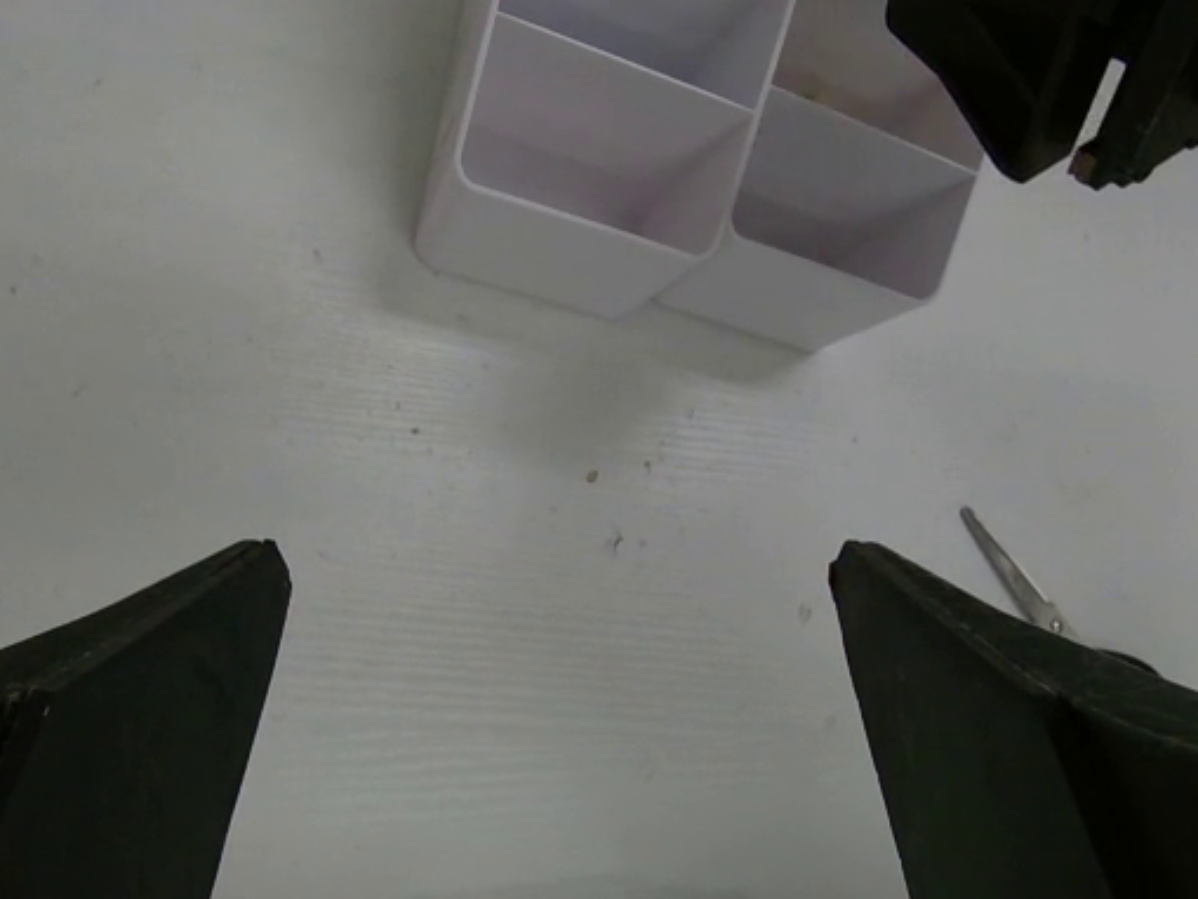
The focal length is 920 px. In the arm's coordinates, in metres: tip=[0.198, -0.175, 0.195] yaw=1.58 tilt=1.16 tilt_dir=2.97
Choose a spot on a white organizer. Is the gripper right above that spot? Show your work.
White organizer: at (627, 163)
Going straight down, the gripper lands at: (375, 626)
Gap right in the image ≈ 0.076 m
Gap up in the image ≈ 0.168 m
Image right, in the arm's axes = (cos(yaw), sin(yaw)) = (cos(1.58), sin(1.58)) = (-0.009, 1.000)
Image up, in the arm's axes = (-sin(yaw), cos(yaw)) = (-1.000, -0.009)
Move = gap right · image right + gap up · image up = 0.076 · (-0.009, 1.000) + 0.168 · (-1.000, -0.009) = (-0.169, 0.074) m
Target = tip + move = (0.198, -0.175) + (-0.169, 0.074) = (0.029, -0.101) m
Distance to move = √((-0.169)² + 0.074²) = 0.184 m
Lined up (within 0.02 m)? 0.184 ≥ 0.02, so no
